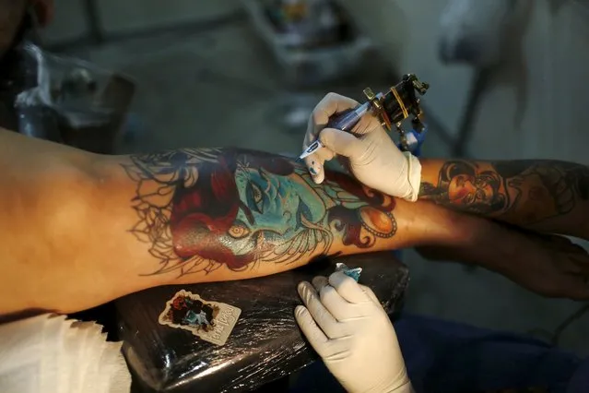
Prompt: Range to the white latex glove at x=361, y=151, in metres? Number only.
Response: 0.888

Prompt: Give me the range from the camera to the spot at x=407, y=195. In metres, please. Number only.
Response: 0.932

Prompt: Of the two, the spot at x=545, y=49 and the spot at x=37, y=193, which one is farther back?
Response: spot at x=545, y=49

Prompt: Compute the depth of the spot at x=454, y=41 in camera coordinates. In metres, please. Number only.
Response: 1.221

